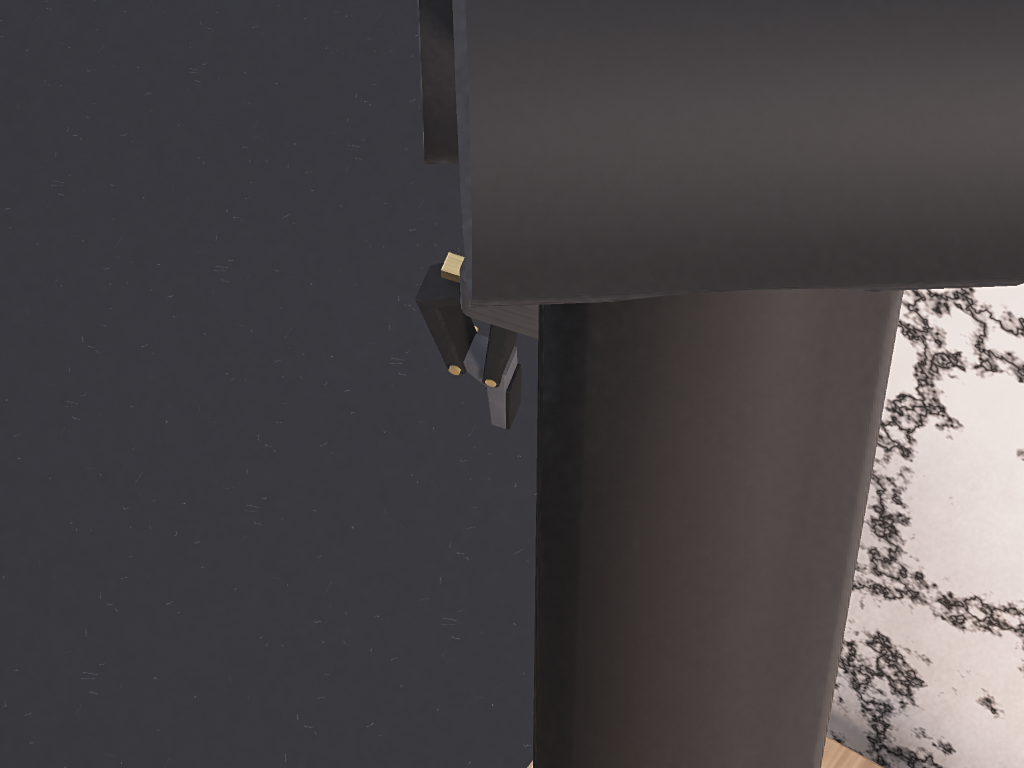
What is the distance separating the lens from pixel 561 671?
428 millimetres

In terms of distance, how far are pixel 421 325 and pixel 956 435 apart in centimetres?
147.1

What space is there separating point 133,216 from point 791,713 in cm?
202.3

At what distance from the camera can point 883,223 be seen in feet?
1.03

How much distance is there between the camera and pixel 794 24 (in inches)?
11.79

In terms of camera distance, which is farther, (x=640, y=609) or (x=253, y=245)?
(x=253, y=245)

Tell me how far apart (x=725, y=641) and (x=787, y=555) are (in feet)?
0.08

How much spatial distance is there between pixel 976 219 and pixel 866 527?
23.04 inches

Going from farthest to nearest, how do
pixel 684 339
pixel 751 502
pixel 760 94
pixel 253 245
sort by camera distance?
pixel 253 245 > pixel 751 502 > pixel 684 339 > pixel 760 94

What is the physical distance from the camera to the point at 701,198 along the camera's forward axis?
310mm

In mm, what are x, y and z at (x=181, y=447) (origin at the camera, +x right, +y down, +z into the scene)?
(-338, 65, 2147)

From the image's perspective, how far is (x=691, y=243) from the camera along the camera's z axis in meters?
0.32

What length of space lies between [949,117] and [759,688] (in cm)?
14.6

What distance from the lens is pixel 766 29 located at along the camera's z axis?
0.30 metres

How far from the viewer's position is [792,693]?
0.42 metres

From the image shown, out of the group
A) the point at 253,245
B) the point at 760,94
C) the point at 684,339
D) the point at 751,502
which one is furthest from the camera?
the point at 253,245

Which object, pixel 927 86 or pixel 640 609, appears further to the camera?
pixel 640 609

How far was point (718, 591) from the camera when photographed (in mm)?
387

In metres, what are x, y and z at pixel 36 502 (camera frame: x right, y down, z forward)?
(-0.476, 0.119, 2.099)

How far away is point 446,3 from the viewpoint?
563mm

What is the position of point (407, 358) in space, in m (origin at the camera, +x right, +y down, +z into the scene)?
(-0.111, -0.027, 2.230)

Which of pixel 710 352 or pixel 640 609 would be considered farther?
pixel 640 609

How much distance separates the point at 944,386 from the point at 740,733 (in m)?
0.41
